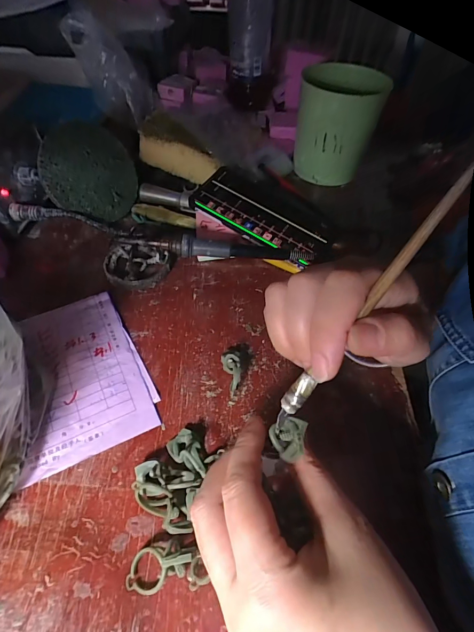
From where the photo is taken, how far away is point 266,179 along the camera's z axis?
47.4 centimetres

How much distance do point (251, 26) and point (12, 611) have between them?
2.469ft

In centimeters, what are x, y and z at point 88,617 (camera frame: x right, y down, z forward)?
(-8.5, 17.1, 19.5)

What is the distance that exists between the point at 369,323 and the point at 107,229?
0.332m

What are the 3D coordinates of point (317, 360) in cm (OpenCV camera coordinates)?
(3.8, 2.1, 16.2)

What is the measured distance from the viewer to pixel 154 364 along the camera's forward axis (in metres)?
0.301

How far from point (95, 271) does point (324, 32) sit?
544 millimetres

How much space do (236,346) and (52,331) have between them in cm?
17.0

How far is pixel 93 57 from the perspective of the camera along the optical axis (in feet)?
1.394

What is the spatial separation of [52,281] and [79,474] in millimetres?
204

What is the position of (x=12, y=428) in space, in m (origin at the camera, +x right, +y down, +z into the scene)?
(-0.148, 0.074, 0.226)

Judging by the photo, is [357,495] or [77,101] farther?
[77,101]

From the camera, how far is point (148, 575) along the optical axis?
0.209 meters

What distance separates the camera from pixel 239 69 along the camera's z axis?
58.1 cm

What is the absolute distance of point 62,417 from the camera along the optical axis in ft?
0.871

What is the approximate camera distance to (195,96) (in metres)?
0.555

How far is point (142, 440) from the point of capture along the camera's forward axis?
0.258m

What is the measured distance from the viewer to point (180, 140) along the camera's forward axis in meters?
0.447

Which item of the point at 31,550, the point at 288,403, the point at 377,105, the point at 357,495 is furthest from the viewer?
the point at 377,105

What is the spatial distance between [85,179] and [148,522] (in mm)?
352

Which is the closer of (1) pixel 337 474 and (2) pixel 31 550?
(2) pixel 31 550

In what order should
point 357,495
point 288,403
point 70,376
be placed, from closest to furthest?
point 288,403
point 357,495
point 70,376

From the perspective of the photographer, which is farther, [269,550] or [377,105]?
[377,105]
